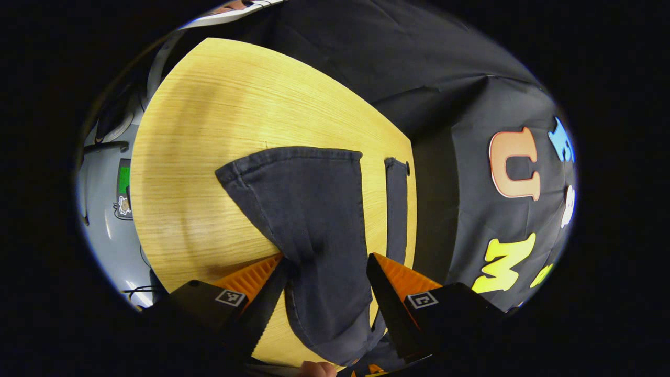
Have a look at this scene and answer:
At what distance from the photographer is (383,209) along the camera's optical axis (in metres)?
0.317

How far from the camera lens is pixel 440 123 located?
48.9cm

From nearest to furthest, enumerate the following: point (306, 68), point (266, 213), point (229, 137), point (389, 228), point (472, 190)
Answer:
point (229, 137), point (266, 213), point (306, 68), point (389, 228), point (472, 190)

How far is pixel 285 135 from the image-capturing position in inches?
5.61

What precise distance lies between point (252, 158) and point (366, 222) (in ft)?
0.664

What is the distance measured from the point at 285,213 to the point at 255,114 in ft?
0.328

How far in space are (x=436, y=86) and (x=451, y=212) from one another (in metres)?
0.554

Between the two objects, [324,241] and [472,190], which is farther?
[472,190]

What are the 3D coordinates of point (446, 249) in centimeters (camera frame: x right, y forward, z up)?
(44.1, 50.7, -25.5)

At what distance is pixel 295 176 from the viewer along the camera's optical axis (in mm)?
147

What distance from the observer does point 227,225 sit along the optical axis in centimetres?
10.0

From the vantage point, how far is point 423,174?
57.7 centimetres

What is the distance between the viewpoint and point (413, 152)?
597mm

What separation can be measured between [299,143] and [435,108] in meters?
0.626

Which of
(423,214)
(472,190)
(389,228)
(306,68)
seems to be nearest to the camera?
(306,68)

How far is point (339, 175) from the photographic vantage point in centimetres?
19.8

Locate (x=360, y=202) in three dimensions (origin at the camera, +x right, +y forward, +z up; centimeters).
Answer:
(3.9, 23.3, -1.7)

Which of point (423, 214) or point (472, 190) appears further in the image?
point (423, 214)

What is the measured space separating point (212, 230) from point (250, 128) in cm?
9.3

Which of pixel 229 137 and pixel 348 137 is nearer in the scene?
pixel 229 137

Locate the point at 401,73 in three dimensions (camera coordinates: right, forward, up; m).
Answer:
(0.254, 0.431, 0.497)

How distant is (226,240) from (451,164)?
65.5cm

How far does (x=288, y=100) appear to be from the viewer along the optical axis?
14.2 cm
